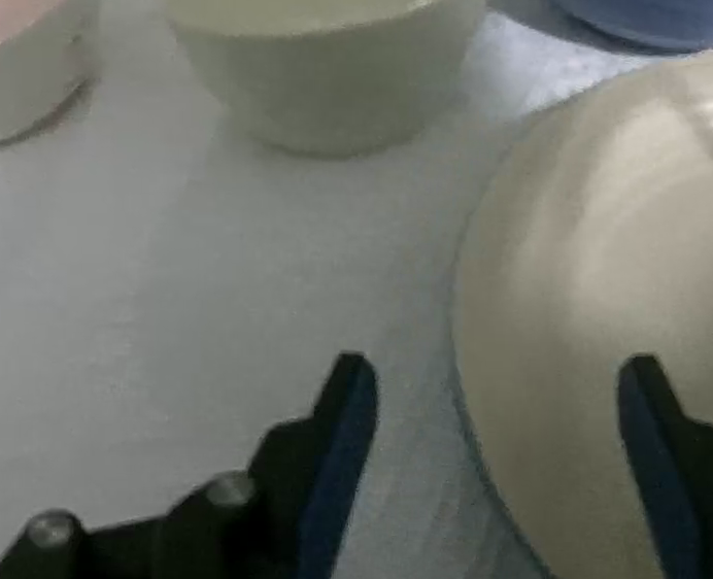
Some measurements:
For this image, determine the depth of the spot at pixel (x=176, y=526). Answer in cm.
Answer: 7.5 cm
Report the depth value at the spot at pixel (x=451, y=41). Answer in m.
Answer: 0.178 m
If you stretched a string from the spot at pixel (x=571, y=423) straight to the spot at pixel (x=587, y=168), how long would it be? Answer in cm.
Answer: 7.5 cm
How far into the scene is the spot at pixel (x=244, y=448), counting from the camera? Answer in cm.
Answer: 16.4 cm
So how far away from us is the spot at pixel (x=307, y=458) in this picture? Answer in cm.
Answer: 9.0 cm
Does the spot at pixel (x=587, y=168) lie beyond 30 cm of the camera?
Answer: no
